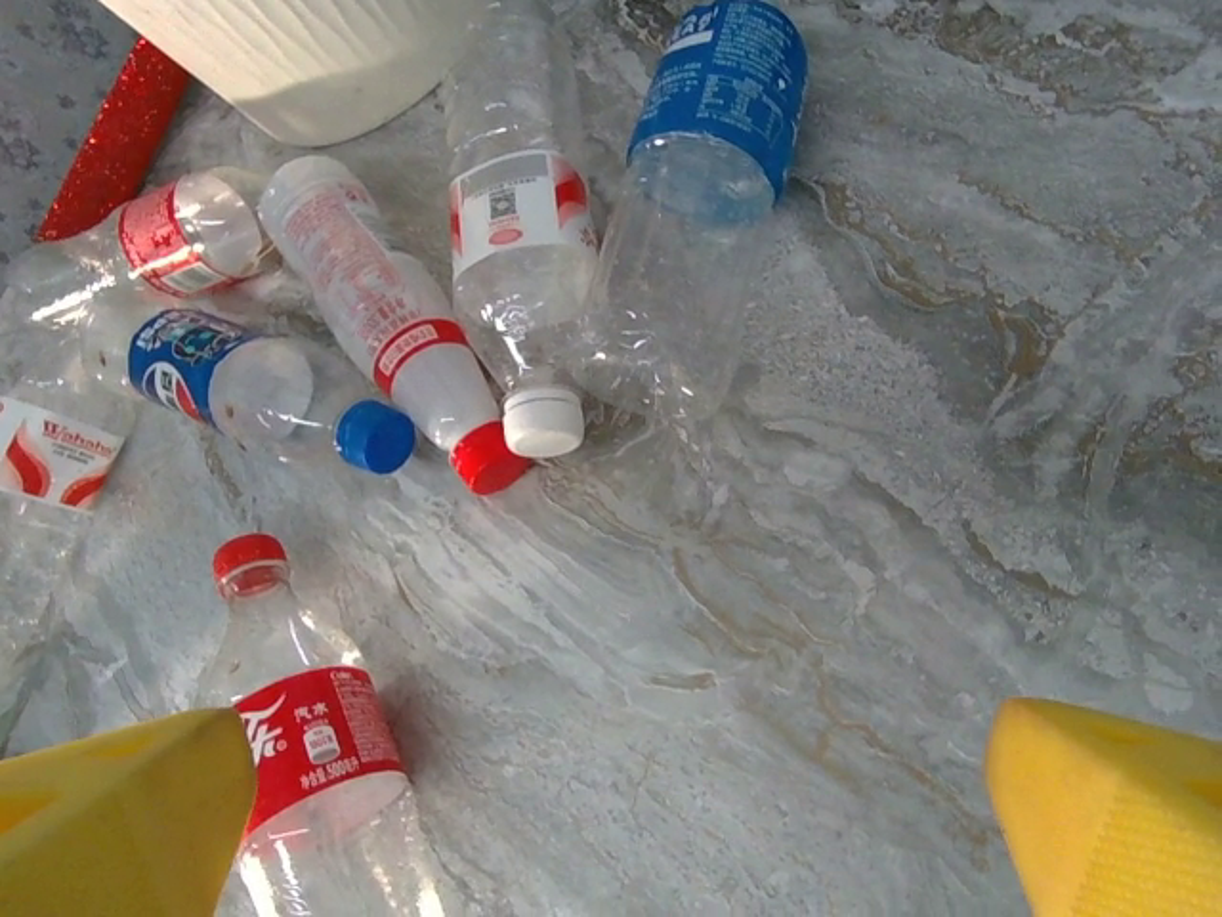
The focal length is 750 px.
Input: Which way do you tap the blue cap at (x=375, y=434), left or right in this view, to open the gap between it and the blue-labelled bottle at (x=711, y=148)?
Output: left
Input: Rotate this picture by 180°. Which side is the blue-labelled bottle at (x=711, y=148) on relative to the red cap at (x=482, y=457), left or right?
Output: left
Input: If you stood where the camera is, facing the same way, which way, right or left, would you turn your head to look straight at the blue cap at (x=375, y=434)?
Output: left
